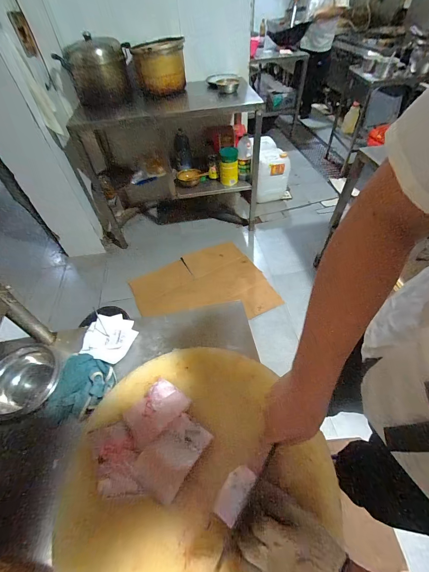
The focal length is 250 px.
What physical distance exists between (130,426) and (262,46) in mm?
2815

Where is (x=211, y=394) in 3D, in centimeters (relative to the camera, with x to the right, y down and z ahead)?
(-0.7, 22.1, 51.9)

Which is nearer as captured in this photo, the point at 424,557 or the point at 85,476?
the point at 85,476

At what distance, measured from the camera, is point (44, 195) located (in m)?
1.65

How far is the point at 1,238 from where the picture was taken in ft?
6.11

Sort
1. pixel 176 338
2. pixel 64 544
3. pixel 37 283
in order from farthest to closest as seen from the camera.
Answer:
pixel 37 283, pixel 176 338, pixel 64 544

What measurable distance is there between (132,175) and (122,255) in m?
0.62

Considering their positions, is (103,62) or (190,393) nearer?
(190,393)

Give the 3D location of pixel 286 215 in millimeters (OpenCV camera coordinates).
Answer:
(617, -596, 2159)

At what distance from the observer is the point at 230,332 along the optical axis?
63.8cm

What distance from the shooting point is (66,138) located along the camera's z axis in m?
1.42

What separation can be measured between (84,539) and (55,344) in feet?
1.38

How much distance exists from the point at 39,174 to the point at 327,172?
237.9 centimetres

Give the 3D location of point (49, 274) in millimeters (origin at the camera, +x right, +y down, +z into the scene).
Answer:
(-1224, -89, 1887)

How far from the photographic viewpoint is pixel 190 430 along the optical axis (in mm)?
477

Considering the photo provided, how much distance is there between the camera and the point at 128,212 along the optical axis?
2245 mm

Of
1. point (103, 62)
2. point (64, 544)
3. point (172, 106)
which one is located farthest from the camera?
point (172, 106)

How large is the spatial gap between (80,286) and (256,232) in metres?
1.46

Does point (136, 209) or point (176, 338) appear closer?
point (176, 338)

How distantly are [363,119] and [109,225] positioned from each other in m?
2.23

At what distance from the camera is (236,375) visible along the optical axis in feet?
1.78

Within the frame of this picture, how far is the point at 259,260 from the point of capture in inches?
72.90

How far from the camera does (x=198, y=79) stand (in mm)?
1597
